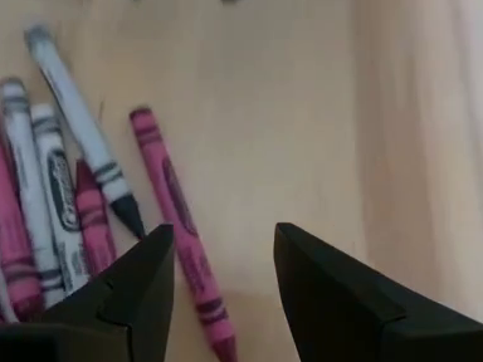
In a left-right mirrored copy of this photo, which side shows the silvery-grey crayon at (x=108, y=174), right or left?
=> right
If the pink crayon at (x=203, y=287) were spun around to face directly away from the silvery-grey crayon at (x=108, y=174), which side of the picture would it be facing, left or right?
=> right
